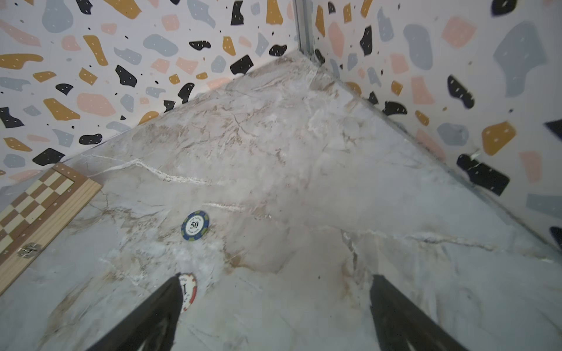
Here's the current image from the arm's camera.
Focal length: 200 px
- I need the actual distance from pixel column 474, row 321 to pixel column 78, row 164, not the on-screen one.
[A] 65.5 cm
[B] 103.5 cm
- [A]
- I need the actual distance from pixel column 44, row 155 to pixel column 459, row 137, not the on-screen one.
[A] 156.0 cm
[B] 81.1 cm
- [B]
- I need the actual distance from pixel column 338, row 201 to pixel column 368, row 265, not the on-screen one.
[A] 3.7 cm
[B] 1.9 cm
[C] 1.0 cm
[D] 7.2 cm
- [D]
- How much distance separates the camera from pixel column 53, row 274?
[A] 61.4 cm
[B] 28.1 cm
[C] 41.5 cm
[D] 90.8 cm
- [B]
